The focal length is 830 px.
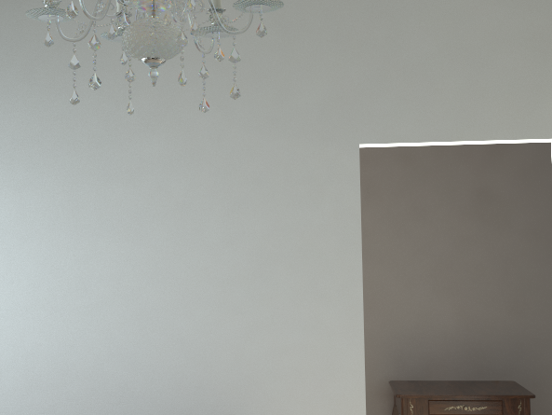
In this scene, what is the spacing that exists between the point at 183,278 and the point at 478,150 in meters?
2.46

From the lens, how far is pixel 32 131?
3.99 metres

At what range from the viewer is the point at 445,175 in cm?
548

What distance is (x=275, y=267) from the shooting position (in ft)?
12.8

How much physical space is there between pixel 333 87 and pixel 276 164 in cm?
46

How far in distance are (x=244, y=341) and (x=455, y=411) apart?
1.64 m

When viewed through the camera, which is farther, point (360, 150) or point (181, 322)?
point (360, 150)

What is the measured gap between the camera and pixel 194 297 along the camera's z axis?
3904 mm

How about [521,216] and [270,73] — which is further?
[521,216]

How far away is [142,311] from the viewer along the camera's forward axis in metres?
3.91

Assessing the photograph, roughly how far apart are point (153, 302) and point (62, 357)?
0.51 meters

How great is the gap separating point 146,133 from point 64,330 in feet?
3.36

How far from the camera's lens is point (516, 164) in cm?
546

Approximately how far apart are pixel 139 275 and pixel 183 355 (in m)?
0.43

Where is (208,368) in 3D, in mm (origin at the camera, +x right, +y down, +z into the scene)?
(-317, 758, 3883)

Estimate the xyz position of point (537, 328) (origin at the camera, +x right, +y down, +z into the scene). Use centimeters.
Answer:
(167, 78, 540)

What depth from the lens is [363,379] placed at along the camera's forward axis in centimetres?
384

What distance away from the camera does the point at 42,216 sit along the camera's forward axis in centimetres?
396

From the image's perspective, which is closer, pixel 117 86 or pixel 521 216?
pixel 117 86

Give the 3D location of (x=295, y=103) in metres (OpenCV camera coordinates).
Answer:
(0.09, -0.50, 3.93)

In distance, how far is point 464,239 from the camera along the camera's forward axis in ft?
17.9
